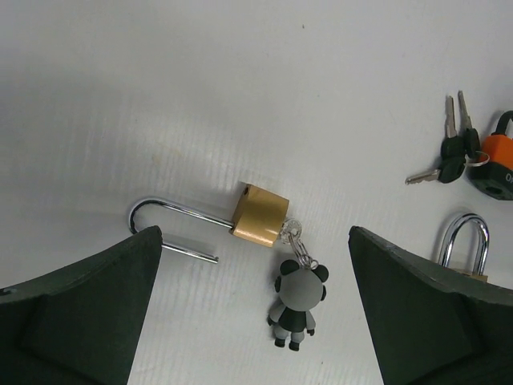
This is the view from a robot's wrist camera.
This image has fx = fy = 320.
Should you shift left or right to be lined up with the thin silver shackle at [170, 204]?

Left.

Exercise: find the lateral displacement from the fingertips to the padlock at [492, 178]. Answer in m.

0.184 metres right.

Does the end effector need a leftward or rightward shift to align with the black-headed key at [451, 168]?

Right.

